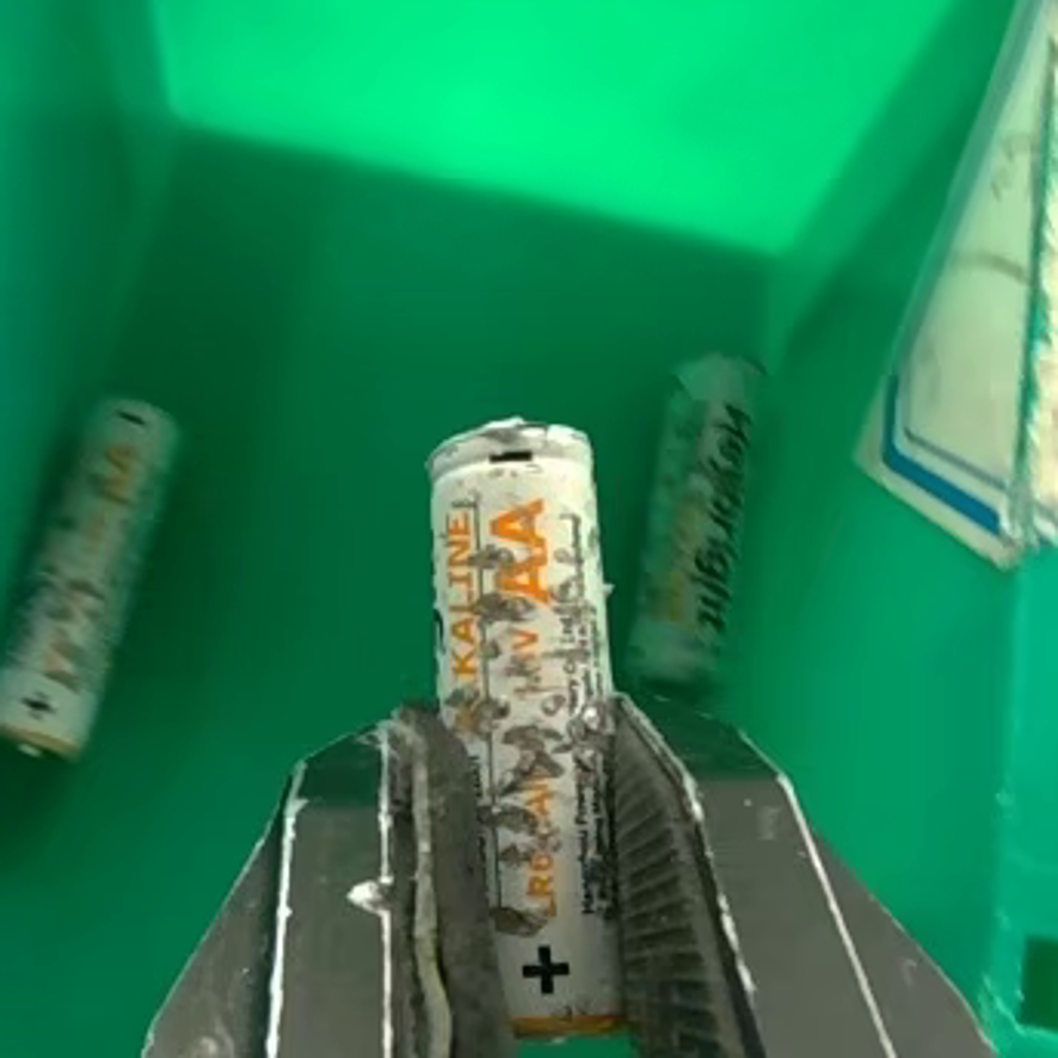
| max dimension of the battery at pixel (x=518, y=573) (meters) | 0.049 |
